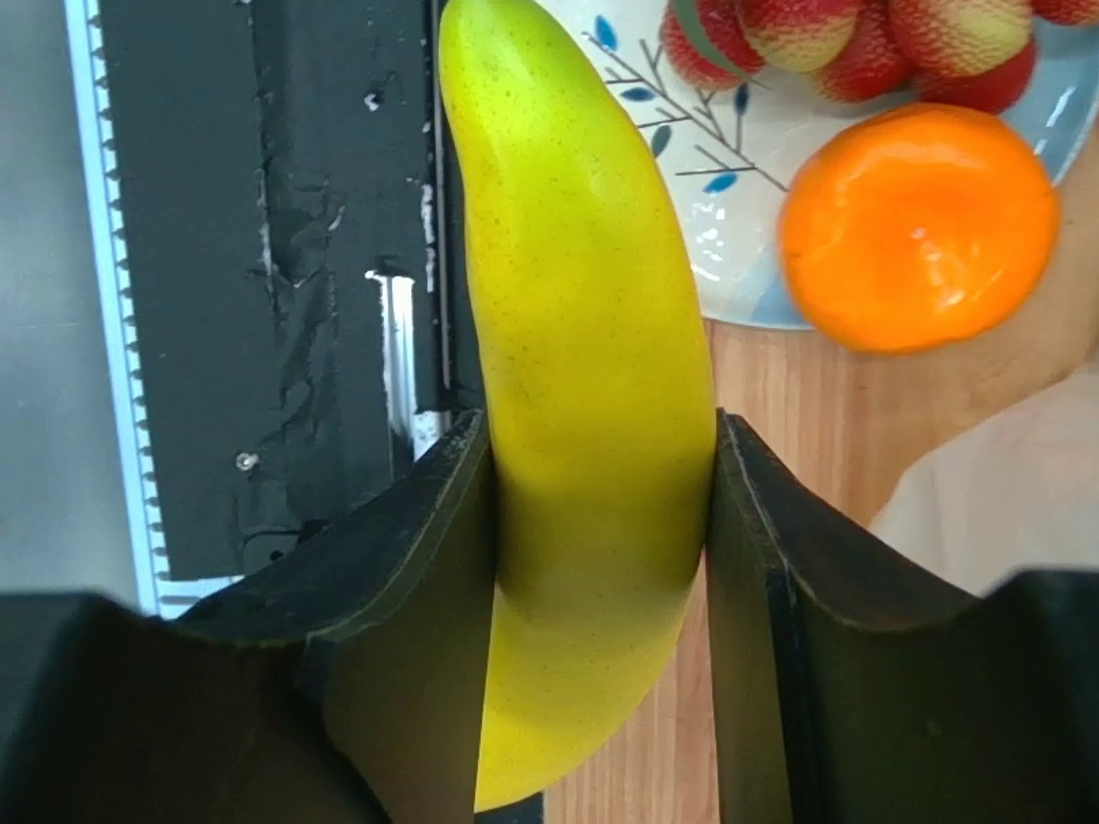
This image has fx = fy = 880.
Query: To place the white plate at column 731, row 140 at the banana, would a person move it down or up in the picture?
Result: down
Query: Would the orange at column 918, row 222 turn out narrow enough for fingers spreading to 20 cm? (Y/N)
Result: Y.
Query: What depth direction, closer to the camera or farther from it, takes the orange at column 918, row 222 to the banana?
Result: closer
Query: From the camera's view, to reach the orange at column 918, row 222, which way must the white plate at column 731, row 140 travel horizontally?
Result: right
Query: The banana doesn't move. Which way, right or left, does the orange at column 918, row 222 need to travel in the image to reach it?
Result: left
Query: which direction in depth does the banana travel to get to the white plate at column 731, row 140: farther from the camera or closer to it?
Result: farther
